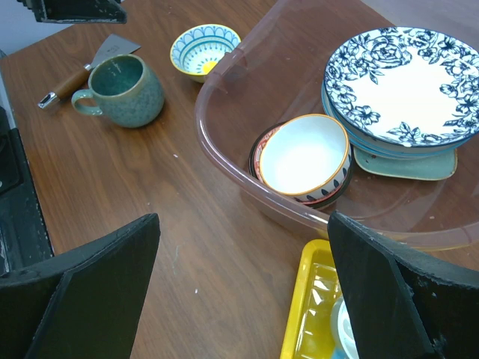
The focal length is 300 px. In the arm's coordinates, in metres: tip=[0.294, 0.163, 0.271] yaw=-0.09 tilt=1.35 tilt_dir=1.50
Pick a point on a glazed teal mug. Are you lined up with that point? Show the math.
Glazed teal mug: at (120, 97)
Where the gripper would land if it went straight down: (265, 288)
Gap right in the picture ≈ -0.201 m
Gap up in the picture ≈ 0.260 m
Picture right, in the arm's axes = (cos(yaw), sin(yaw)) = (cos(-0.09), sin(-0.09)) = (0.996, -0.090)
Picture up, in the arm's axes = (-sin(yaw), cos(yaw)) = (0.090, 0.996)
Move = gap right × picture right + gap up × picture up = -0.201 × (0.996, -0.090) + 0.260 × (0.090, 0.996) = (-0.177, 0.277) m
Goal = tip + move = (0.294, 0.163) + (-0.177, 0.277) = (0.117, 0.440) m
Distance to move = √((-0.177)² + 0.277²) = 0.329 m
Lined up (within 0.02 m)? 0.329 ≥ 0.02, so no
